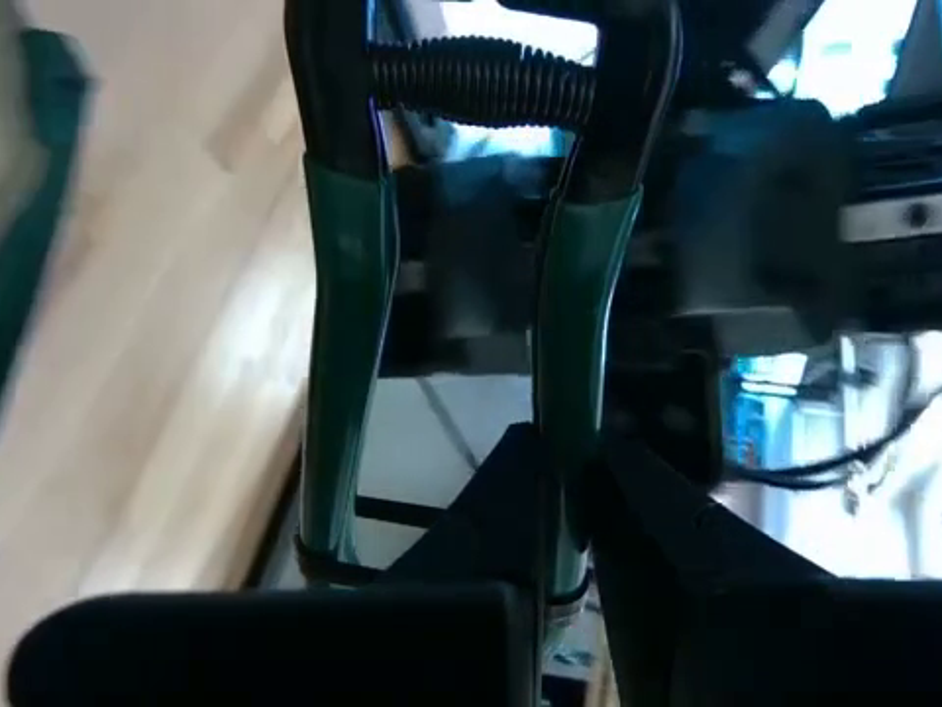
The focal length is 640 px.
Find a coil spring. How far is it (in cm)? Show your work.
Location: (485, 81)
Endpoints: (373, 79), (592, 85)
Size in the image = √((592 - 373)² + (85 - 79)²) = 219 px
True size ≈ 2.8 cm
Distance = focal length × true size / size in the image = 640 × 2.8 / 219 = 8.2 cm
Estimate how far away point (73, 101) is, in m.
0.16
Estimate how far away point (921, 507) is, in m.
3.57
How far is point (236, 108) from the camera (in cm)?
41.7
